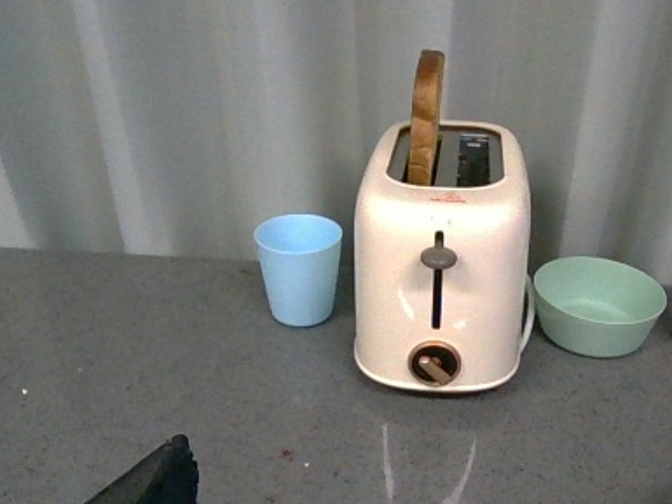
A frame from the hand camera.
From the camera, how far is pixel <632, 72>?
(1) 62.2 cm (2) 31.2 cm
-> (1) 62.2 cm
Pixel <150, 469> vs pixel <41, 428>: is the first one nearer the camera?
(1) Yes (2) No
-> (1) Yes
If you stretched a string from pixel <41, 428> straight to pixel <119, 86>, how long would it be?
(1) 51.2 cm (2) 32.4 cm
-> (2) 32.4 cm
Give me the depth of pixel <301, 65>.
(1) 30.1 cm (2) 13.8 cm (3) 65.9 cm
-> (3) 65.9 cm
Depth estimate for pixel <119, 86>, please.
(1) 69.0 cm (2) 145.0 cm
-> (1) 69.0 cm
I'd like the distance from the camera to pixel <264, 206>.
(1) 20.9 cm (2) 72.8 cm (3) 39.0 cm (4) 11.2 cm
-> (2) 72.8 cm
